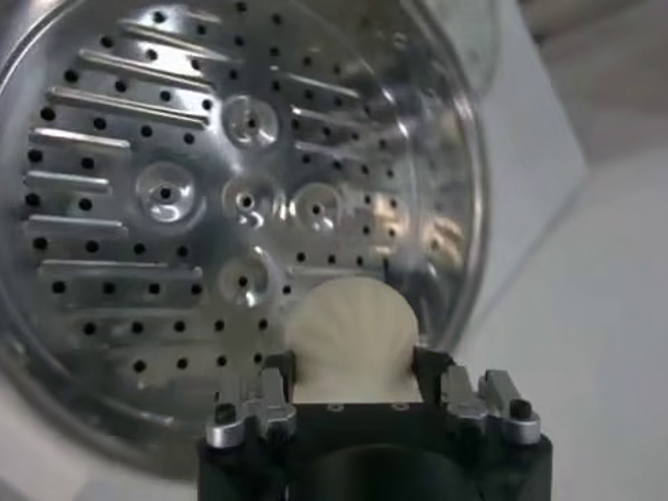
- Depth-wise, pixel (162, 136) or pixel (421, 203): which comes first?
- Pixel (162, 136), I think.
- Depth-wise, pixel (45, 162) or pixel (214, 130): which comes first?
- Pixel (45, 162), I think.
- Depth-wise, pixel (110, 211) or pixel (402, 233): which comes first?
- Pixel (110, 211), I think.
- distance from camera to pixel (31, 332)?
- It's 0.234 m away.
